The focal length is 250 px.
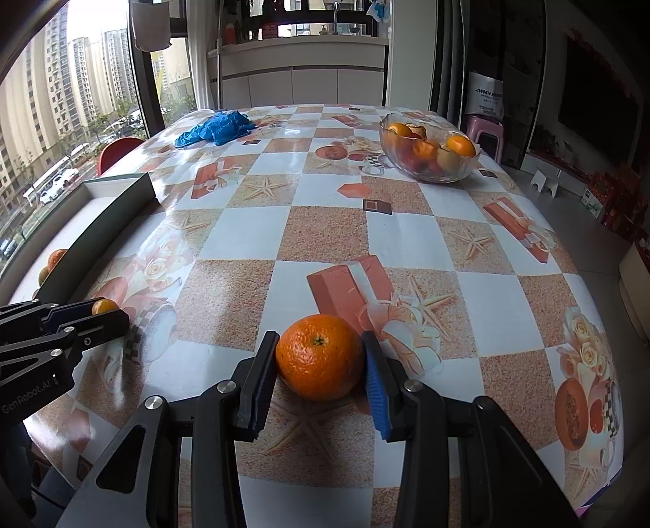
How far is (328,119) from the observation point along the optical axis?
419mm

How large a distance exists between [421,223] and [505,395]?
0.147m

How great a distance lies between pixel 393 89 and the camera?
1.111 m

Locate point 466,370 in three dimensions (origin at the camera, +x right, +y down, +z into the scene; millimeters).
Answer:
(81, 51, 113)

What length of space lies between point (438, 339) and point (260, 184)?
8.46 inches

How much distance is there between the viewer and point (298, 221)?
0.195 meters

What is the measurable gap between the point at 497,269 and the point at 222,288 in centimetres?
20.2

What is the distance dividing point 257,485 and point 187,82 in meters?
2.049

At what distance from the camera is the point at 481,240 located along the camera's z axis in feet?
0.594

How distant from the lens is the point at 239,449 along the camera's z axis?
0.090 metres

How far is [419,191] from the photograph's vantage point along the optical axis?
23.1 cm

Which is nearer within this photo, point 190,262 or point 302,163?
point 190,262

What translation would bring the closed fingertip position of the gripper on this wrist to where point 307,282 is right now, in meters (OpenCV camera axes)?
(-0.008, -0.033, 0.025)

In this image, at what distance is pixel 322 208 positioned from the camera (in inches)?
8.13

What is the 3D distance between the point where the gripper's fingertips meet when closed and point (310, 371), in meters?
0.039

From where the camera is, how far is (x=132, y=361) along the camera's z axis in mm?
116

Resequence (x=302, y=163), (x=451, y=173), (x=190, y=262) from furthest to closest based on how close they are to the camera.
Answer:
1. (x=302, y=163)
2. (x=451, y=173)
3. (x=190, y=262)

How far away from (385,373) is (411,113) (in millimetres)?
618

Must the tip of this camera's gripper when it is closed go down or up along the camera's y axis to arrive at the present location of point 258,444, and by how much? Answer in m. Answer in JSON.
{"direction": "down", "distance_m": 0.039}

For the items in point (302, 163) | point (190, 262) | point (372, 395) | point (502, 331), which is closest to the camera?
point (372, 395)

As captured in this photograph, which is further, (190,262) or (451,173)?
(451,173)

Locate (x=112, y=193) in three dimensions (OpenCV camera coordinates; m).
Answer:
(-0.299, -0.122, 0.254)

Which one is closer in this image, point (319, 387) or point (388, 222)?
point (319, 387)

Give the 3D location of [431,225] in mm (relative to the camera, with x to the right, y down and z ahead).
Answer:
(95, -44, 193)

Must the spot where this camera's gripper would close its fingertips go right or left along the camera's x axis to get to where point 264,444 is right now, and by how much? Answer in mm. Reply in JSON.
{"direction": "left", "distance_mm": 26}

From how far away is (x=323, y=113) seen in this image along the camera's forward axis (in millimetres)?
457

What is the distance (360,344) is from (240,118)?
489mm
